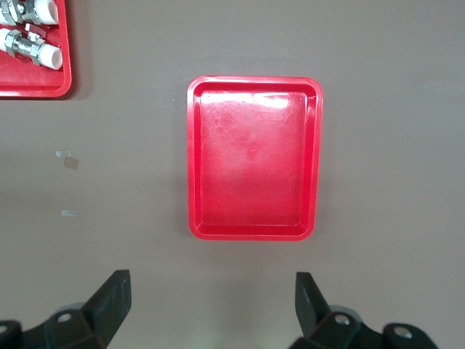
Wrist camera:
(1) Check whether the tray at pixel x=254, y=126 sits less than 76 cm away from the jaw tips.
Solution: yep
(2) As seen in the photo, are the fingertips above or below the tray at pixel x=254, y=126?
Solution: below
